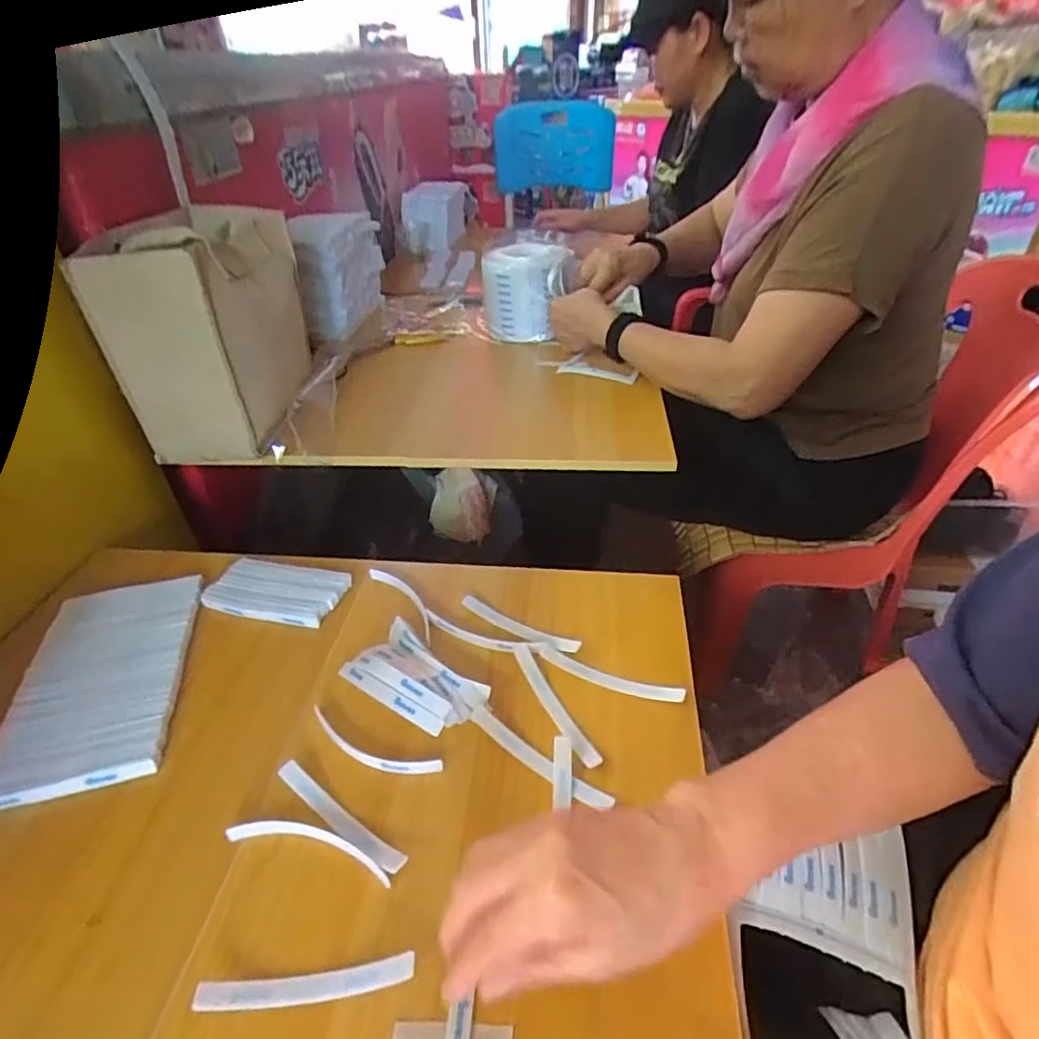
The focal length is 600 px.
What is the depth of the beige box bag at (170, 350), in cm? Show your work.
Opposite edges: (196, 204), (196, 464)
Actual span ~ 30.1 cm
Apparent span = 464 - 204 = 260 px
Distance = focal length * actual span / apparent span = 600 * 30.1 / 260 = 69.5 cm
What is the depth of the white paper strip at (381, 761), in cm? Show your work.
Opposite edges: (314, 715), (442, 770)
Actual span ~ 10.0 cm
Apparent span = sqrt((442 - 314)**2 + (770 - 715)**2) = 139 px
Distance = focal length * actual span / apparent span = 600 * 10.0 / 139 = 43.2 cm
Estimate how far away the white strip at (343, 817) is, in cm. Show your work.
Opposite edges: (279, 767), (400, 869)
Actual span ~ 10.2 cm
Apparent span = sqrt((400 - 279)**2 + (869 - 767)**2) = 158 px
Distance = focal length * actual span / apparent span = 600 * 10.2 / 158 = 38.7 cm
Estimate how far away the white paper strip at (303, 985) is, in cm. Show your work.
Opposite edges: (191, 1003), (415, 969)
Actual span ~ 11.9 cm
Apparent span = sqrt((415 - 191)**2 + (1003 - 969)**2) = 227 px
Distance = focal length * actual span / apparent span = 600 * 11.9 / 227 = 31.5 cm
